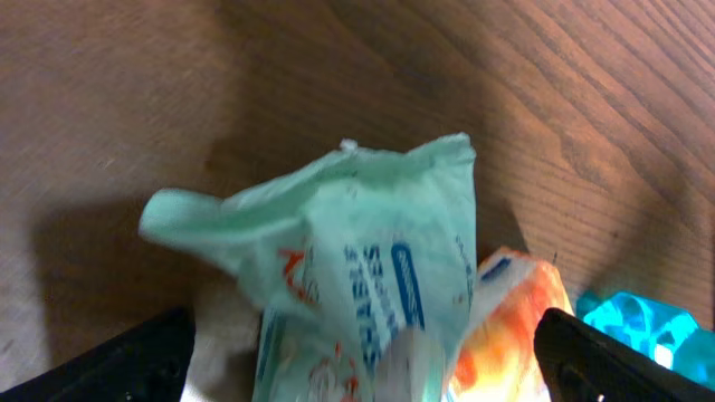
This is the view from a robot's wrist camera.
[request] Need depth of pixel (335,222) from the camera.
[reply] 7.7 cm
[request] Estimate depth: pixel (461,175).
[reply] 9.7 cm
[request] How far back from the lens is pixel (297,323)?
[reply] 8.8 cm
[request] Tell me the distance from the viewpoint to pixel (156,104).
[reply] 9.3 cm
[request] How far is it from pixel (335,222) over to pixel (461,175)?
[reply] 4.0 cm
